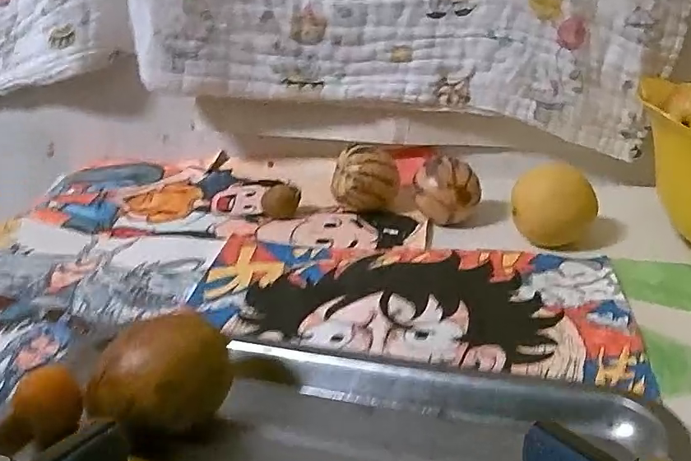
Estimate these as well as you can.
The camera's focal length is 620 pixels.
1. Teleop here, how wide is the yellow fruit at (553, 202) so I can set the jaws (cm)? Return JSON.
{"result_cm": 5.7}
